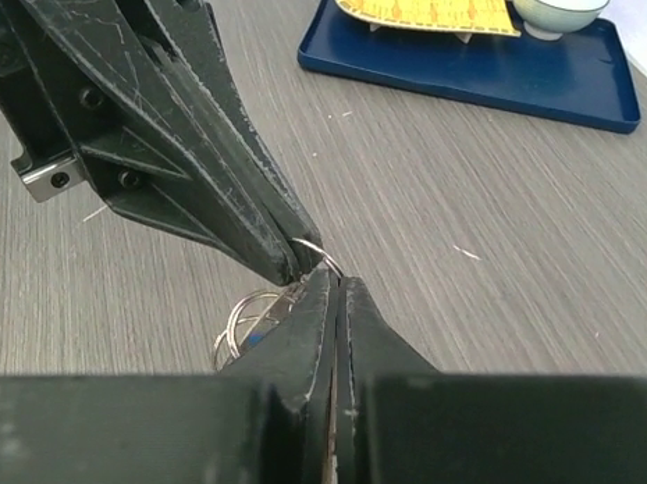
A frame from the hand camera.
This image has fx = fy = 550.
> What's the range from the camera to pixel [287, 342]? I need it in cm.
Roughly 9.6 centimetres
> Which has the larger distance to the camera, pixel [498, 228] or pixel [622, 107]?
Pixel [622, 107]
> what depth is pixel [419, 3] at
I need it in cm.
Roughly 64.1 centimetres
